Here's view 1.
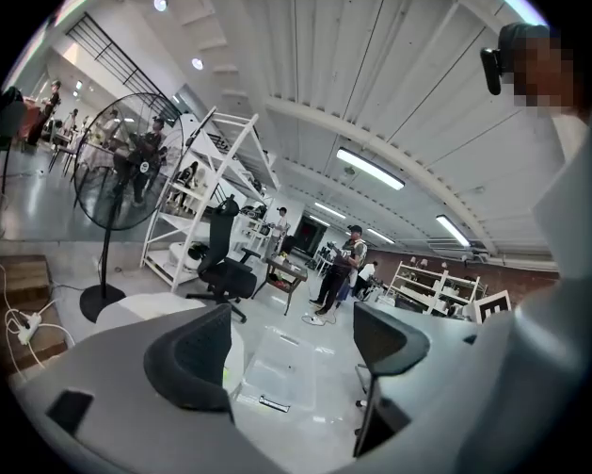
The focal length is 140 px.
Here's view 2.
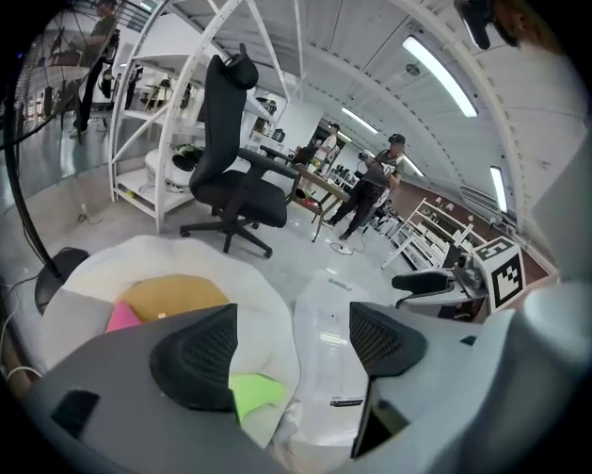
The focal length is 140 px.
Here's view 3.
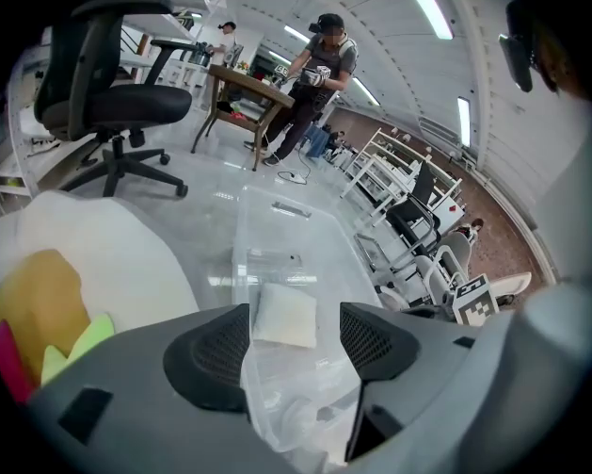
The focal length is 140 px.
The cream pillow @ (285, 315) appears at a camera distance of 1.6 feet.
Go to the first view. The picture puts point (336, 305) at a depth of 10.8 feet.
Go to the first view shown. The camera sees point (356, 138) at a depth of 5.5 feet.
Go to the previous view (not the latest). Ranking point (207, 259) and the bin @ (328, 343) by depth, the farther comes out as the bin @ (328, 343).
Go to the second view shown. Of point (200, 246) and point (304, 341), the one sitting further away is point (304, 341).
